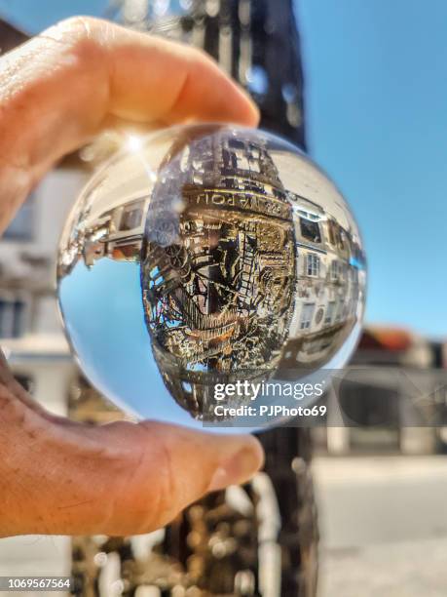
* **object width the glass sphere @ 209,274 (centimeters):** 6
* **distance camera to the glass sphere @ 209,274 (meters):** 0.15
